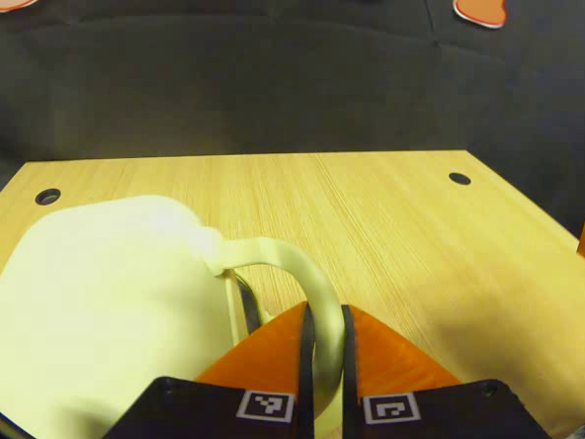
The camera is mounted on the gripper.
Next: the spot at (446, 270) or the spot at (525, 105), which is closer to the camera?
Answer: spot at (446, 270)
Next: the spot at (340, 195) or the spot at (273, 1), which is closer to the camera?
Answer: spot at (273, 1)
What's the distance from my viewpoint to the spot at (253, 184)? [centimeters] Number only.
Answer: 56.8
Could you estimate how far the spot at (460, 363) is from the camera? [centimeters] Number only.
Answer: 28.9
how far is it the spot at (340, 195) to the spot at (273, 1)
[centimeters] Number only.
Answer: 39.2
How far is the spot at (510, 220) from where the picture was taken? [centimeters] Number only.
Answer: 49.3
